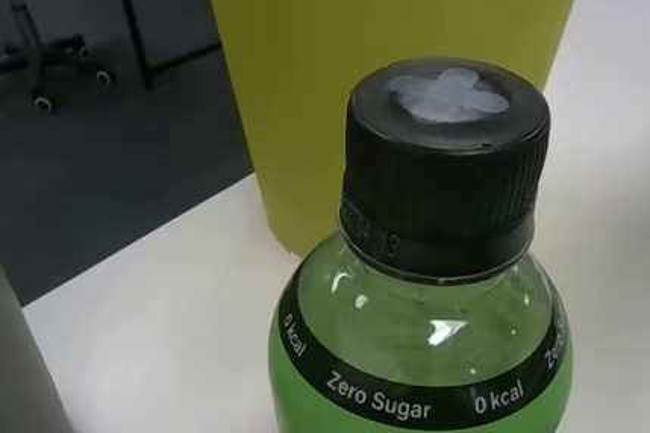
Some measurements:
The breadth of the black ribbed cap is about 1.1 inches.
